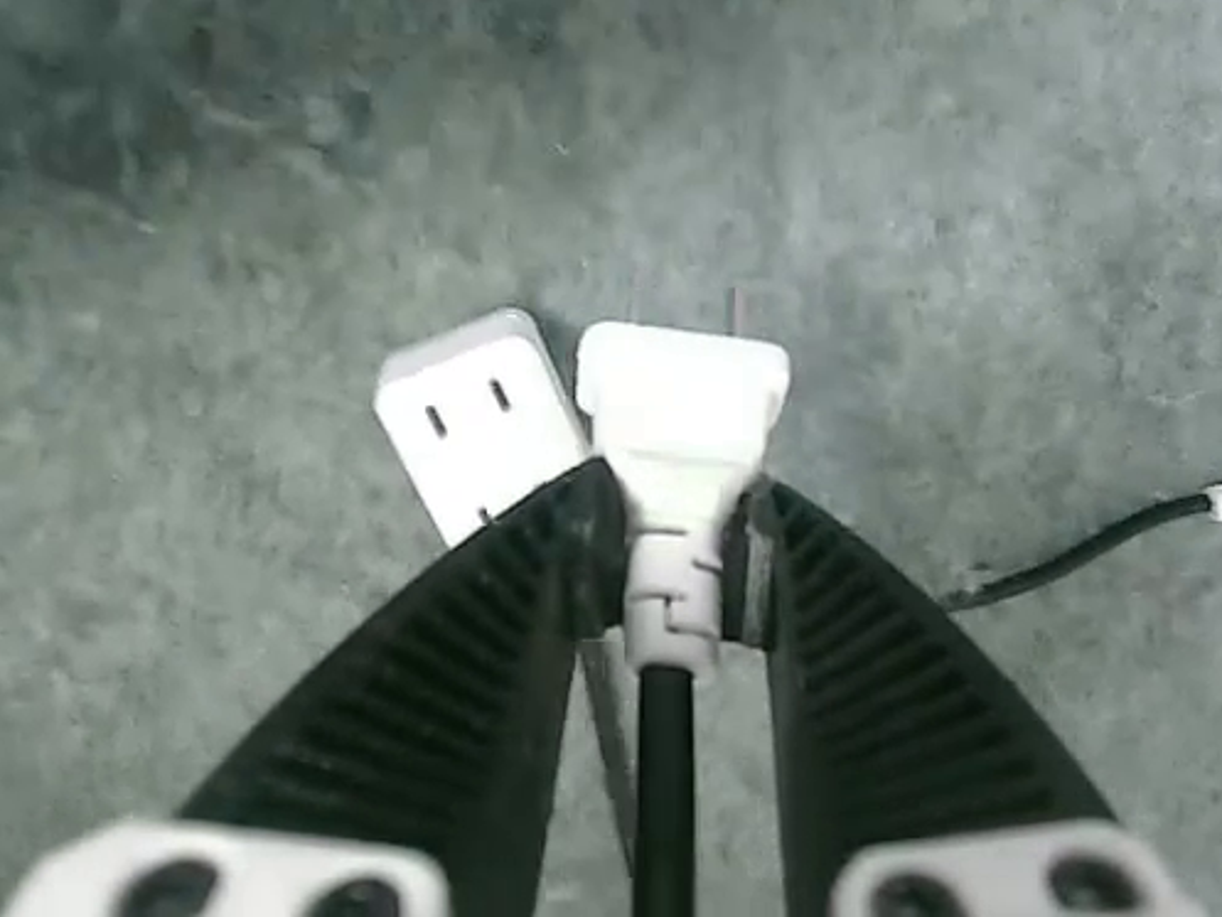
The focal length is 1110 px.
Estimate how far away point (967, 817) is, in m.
0.083
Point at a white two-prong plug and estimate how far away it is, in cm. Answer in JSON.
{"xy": [682, 394], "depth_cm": 13.3}
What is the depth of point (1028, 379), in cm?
23.7
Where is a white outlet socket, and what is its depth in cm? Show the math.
Pixel: (483, 421)
Edges: (402, 460), (559, 378)
Span in the image = sqrt((559 - 402)^2 + (460 - 378)^2) = 177 px
Physical span ≈ 3.2 cm
Distance from the camera = focal length * physical span / span in the image = 1110 * 3.2 / 177 = 20.1 cm
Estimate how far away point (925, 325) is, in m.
0.230
